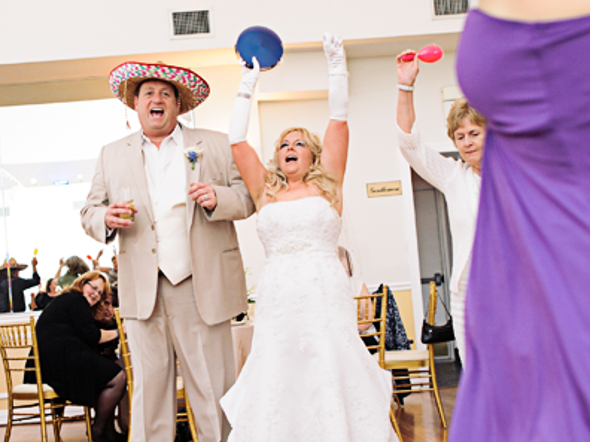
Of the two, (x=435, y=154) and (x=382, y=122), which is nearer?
(x=435, y=154)

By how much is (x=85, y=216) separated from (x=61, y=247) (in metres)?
4.54

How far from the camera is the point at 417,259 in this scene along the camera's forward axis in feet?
26.7

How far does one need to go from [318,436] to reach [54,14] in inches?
207

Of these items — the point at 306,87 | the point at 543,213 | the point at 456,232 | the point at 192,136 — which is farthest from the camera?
the point at 306,87

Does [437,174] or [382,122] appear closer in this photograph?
[437,174]

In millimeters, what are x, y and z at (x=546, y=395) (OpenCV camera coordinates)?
(203, 144, 741)

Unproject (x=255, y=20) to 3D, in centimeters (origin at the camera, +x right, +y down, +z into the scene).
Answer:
(-35, -170, 753)

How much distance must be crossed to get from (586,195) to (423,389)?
6111mm

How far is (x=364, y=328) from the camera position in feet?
18.6

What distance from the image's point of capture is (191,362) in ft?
11.9

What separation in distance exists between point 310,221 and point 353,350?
20.8 inches

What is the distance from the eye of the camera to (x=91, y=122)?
8138 mm

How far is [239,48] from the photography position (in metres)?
3.54

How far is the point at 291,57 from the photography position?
26.0 ft

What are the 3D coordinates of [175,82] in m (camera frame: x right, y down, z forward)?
(-0.54, -0.62, 3.90)

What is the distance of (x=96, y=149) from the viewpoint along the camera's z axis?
818 centimetres

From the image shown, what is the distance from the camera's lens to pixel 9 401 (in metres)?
5.46

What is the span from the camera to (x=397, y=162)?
8222 millimetres

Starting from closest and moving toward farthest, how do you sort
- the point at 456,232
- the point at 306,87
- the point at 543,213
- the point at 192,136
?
1. the point at 543,213
2. the point at 456,232
3. the point at 192,136
4. the point at 306,87

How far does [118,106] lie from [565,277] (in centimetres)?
777

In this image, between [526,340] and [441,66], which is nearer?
[526,340]

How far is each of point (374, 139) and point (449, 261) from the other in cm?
181
